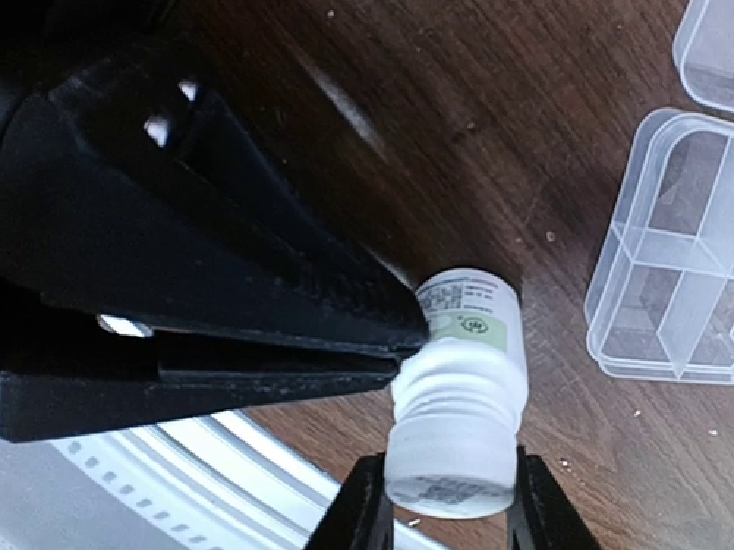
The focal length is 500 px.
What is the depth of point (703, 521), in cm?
17.2
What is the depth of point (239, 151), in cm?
9.1
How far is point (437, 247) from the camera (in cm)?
12.3
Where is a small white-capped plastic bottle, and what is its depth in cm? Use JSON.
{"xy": [462, 389], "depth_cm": 8.9}
